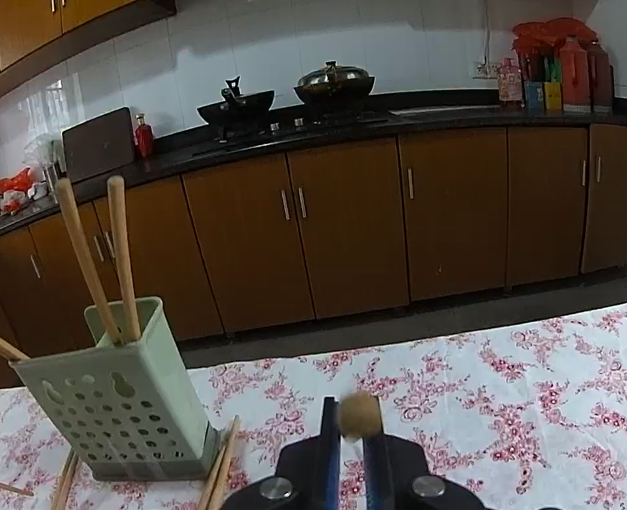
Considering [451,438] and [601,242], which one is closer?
[451,438]

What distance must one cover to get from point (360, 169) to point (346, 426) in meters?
1.30

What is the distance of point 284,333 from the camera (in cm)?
162.6

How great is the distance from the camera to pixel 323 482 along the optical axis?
0.08m

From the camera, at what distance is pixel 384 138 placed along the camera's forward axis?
1315 millimetres

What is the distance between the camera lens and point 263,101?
148.4cm

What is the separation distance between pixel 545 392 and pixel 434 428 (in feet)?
0.38

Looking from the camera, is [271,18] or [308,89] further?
[271,18]

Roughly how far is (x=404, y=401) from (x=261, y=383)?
0.15m

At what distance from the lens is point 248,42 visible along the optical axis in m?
1.69

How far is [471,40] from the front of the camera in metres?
1.66

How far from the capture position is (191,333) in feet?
5.24

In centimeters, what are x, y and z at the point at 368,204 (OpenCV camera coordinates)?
(19.0, -18.0, 139.9)

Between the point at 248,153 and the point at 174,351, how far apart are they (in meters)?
1.13

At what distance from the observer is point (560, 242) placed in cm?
144.7

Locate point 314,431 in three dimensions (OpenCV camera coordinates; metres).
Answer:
(-0.001, 0.150, 0.320)

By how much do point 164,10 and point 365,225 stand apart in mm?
1355

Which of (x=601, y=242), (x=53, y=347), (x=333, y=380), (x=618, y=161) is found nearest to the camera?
(x=333, y=380)

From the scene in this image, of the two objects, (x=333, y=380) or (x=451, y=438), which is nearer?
(x=451, y=438)

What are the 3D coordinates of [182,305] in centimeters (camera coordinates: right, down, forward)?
(-52.9, 19.1, 154.5)

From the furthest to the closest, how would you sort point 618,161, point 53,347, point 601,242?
1. point 53,347
2. point 601,242
3. point 618,161

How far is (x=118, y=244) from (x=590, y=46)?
6.650 ft

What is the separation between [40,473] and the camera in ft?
0.97
